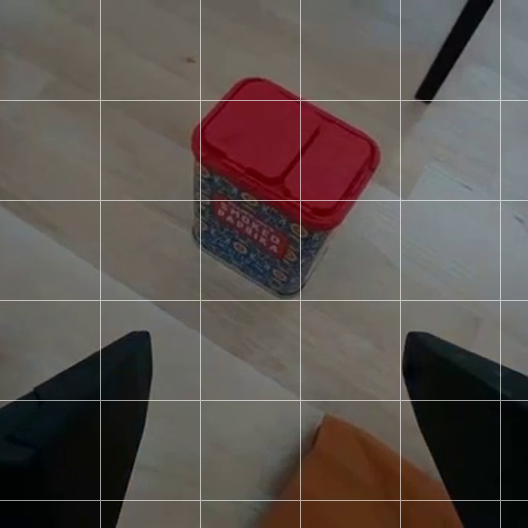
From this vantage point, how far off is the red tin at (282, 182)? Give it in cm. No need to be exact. 18
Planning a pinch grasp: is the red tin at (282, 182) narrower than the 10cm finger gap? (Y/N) Y
